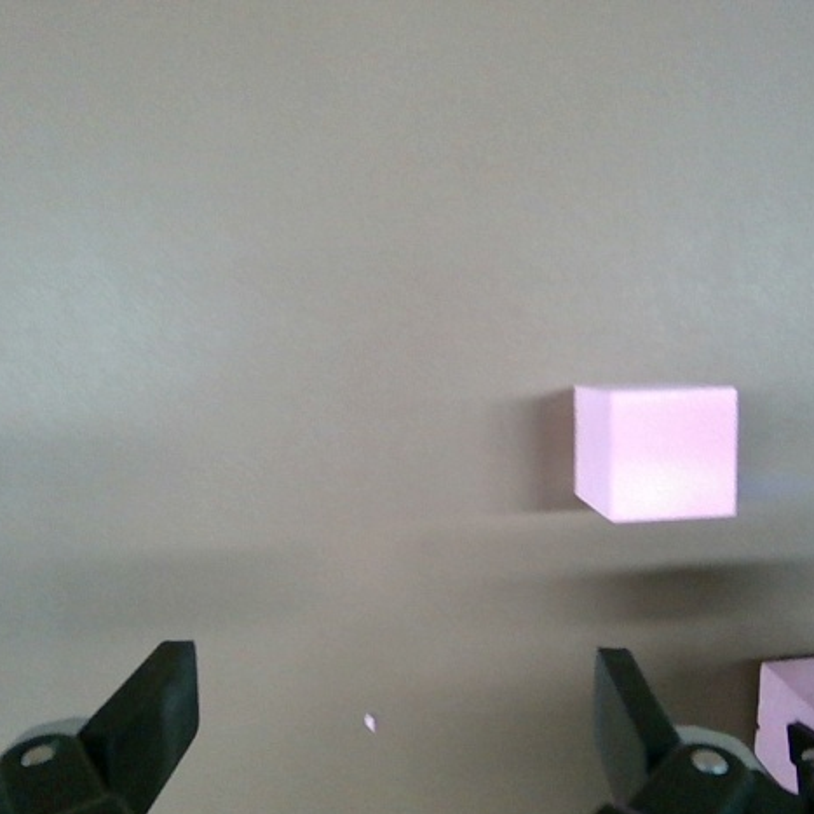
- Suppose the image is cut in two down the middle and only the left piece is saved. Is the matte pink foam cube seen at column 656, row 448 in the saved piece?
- No.
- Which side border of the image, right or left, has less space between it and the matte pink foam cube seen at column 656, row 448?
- Right.
